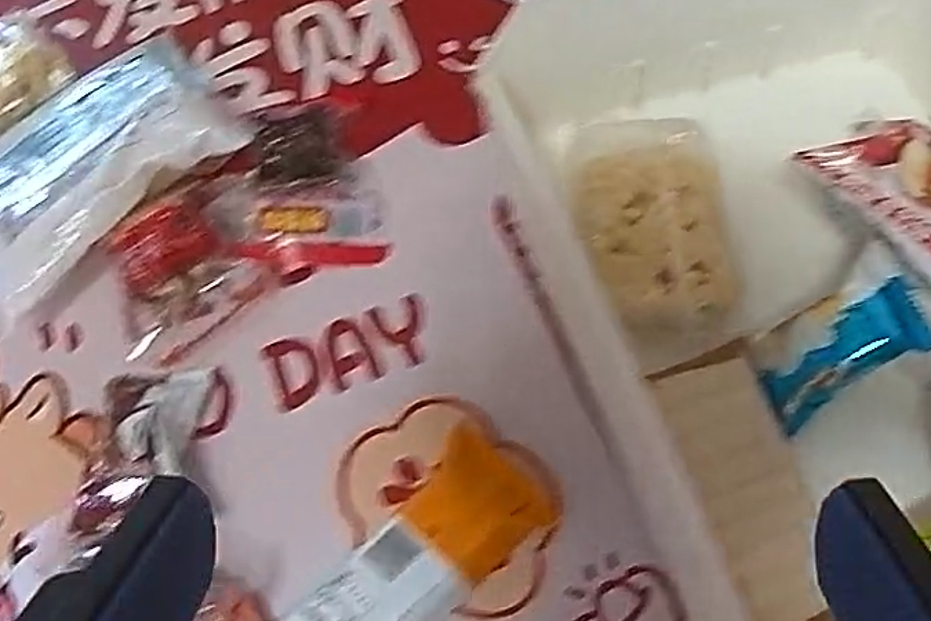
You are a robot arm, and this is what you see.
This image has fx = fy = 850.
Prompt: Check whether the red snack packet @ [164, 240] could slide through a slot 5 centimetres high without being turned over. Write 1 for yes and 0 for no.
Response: 1

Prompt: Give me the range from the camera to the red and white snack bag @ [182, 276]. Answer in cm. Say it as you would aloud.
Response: thirty-five centimetres

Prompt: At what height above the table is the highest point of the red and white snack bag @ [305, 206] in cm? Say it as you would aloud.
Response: two centimetres

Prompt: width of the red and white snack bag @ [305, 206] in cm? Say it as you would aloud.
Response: seven centimetres

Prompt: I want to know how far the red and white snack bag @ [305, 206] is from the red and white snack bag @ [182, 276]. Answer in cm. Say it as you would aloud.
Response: six centimetres

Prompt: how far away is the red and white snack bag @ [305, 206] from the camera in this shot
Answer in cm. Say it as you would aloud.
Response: thirty-seven centimetres

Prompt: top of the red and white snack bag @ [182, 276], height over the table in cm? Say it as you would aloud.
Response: three centimetres

